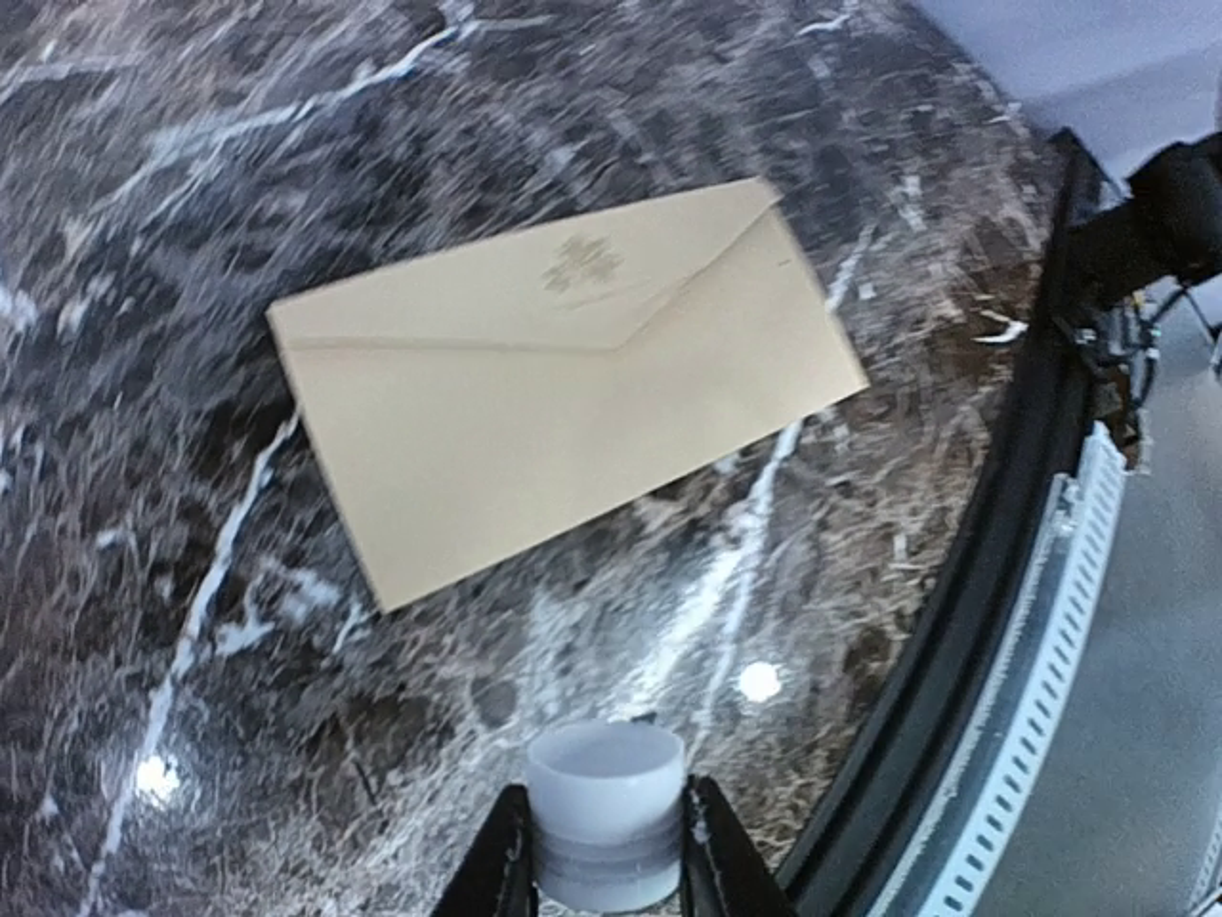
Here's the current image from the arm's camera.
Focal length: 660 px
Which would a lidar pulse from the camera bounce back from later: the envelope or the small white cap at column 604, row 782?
the envelope

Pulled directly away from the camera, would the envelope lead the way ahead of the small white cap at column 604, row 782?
yes

